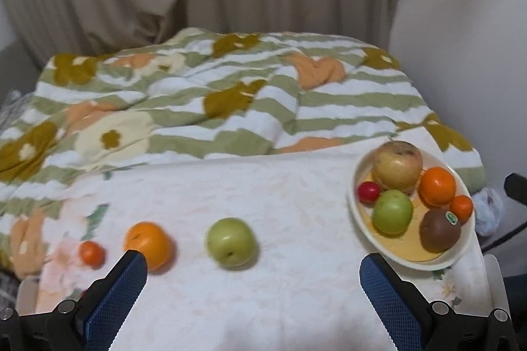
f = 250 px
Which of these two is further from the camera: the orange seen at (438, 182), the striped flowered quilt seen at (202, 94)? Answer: striped flowered quilt
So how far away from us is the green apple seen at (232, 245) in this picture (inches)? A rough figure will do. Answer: 10
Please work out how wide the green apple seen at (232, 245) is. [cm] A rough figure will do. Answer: 5
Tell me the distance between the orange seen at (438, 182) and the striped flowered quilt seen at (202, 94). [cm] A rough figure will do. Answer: 69
